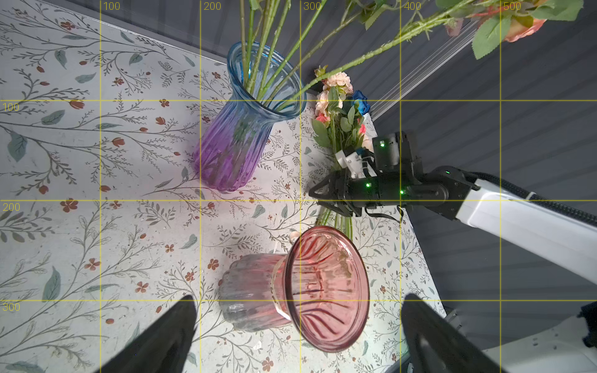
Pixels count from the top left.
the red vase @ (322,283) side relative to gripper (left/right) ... Right.
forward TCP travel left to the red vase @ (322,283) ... 107 mm.
